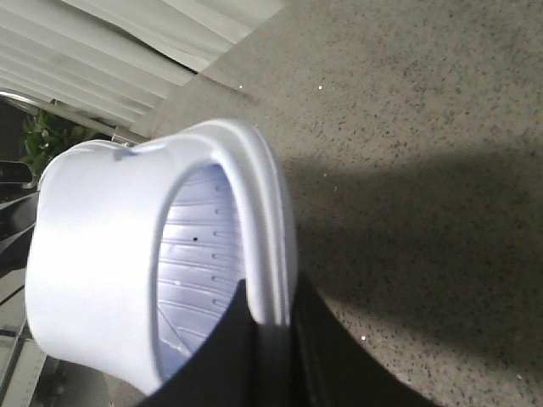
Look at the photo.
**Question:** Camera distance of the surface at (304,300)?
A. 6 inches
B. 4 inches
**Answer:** B. 4 inches

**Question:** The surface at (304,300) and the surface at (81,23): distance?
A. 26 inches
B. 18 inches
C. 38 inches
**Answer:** C. 38 inches

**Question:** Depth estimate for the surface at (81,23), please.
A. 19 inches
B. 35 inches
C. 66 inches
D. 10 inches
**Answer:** B. 35 inches

